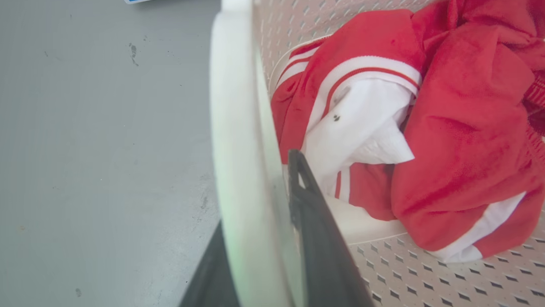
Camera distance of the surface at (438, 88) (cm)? 17.9cm.
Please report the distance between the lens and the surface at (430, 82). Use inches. 7.2in.
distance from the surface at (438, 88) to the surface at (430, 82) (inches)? 0.3in.
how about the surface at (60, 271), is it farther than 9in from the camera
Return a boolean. True
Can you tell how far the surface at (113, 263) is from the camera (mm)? 420mm.
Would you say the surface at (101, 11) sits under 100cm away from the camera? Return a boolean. True
